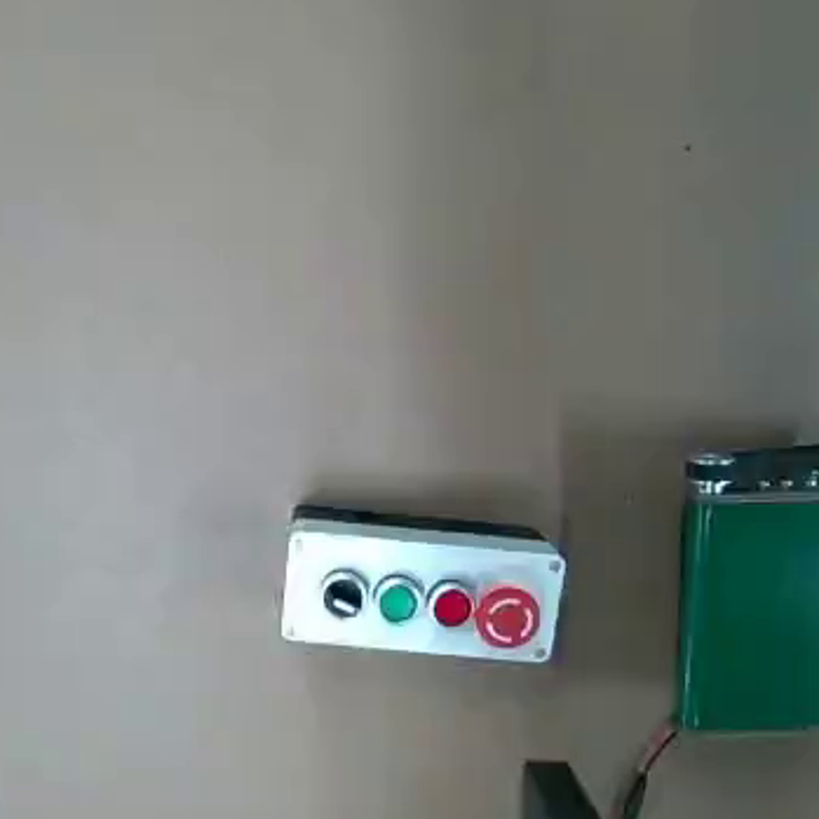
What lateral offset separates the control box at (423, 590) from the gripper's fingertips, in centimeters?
7.1 cm to the right.
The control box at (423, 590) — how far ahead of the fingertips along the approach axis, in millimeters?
397 mm.
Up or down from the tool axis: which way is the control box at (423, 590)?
Down.
